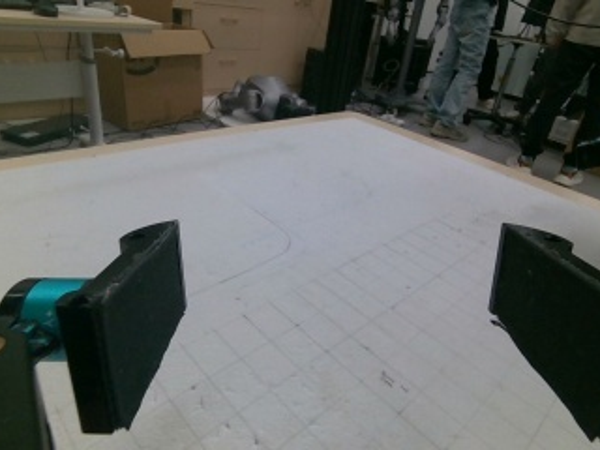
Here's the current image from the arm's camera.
| the point at (462, 291) depth (from camera) | 11 inches |
| the point at (323, 372) depth (from camera) | 8 inches |
| the point at (394, 23) depth (from camera) | 137 inches |
| the point at (355, 272) depth (from camera) | 11 inches |
| the point at (327, 263) depth (from camera) | 12 inches |
| the point at (184, 267) depth (from camera) | 11 inches |
| distance camera to the point at (225, 150) | 18 inches |
